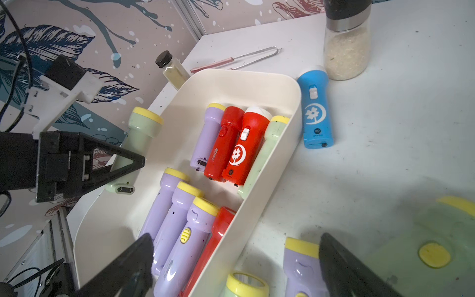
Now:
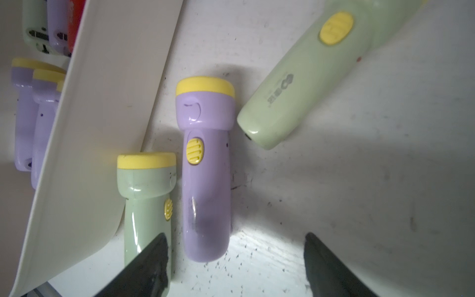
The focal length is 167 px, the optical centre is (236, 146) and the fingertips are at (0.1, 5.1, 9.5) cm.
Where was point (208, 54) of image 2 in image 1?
[302, 207]
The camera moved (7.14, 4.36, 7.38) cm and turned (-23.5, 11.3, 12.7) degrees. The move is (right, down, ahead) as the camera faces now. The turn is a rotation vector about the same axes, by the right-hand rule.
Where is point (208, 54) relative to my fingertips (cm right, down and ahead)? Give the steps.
Same point in image 1: (302, 207)
Lens distortion: small, but non-square pixels can throw off triangulation
Depth ≈ 16.0 cm
Right of the camera ≈ -2.7 cm
Down from the camera ≈ -8.2 cm
From the fingertips = (right, down, depth) - fingertips = (-2.7, -8.2, 16.0) - (0.1, 5.1, 9.5) = (-2.8, -13.3, 6.5) cm
If I closed now, would that point be between the fingertips? no
